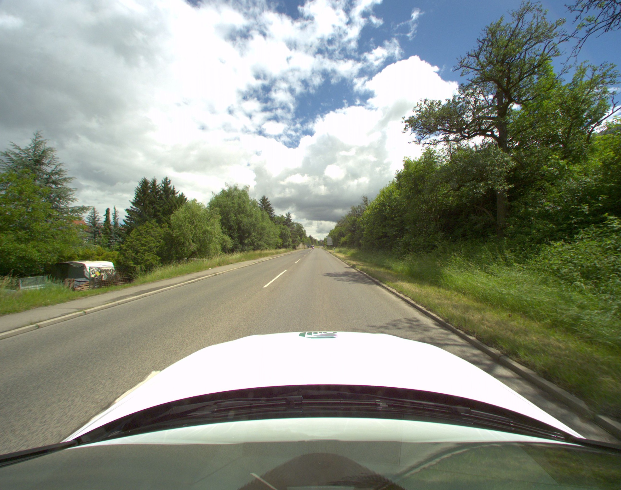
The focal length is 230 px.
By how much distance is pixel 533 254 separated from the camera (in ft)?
25.4

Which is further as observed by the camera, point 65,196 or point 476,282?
point 65,196

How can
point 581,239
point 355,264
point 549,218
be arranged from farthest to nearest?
point 355,264, point 549,218, point 581,239

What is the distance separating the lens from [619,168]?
7742 mm

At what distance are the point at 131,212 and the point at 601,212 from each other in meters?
55.2

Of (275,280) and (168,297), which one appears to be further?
(275,280)

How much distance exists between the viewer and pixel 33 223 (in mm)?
16623

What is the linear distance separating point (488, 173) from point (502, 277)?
4.65 m

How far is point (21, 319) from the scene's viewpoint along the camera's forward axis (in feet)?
18.7

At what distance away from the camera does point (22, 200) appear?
17827mm

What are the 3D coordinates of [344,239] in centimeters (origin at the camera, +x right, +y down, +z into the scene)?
(740, -113, 5884)

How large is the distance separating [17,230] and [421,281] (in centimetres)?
2746

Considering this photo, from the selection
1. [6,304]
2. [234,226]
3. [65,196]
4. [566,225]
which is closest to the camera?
[6,304]

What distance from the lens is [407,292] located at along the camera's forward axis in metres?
6.51

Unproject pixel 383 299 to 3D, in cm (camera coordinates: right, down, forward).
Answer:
(185, 150, 628)

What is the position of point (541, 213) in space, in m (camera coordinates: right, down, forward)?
(8.78, -1.15, 9.00)

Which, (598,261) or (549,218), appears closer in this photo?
(598,261)

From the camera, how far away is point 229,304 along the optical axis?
6183 millimetres

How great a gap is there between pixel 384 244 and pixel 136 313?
2185cm

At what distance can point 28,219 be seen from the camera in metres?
18.8

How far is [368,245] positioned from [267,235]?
19.4 metres

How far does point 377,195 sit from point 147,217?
41.0m

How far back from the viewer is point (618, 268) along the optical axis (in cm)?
530
